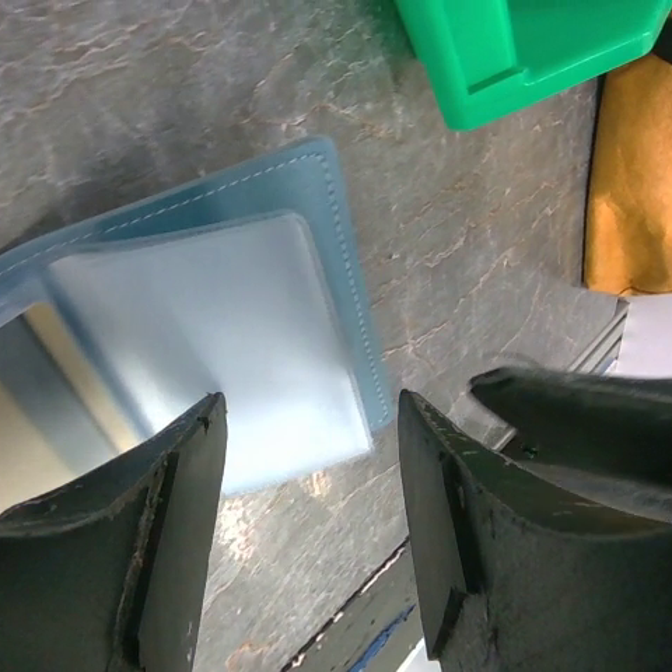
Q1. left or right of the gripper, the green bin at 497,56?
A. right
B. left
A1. A. right

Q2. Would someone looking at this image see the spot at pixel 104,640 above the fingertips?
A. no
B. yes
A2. A. no

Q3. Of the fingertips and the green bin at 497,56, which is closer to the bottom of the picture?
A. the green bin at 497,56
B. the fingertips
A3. B. the fingertips

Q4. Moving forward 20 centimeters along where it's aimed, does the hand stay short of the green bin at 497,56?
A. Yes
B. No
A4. B. No

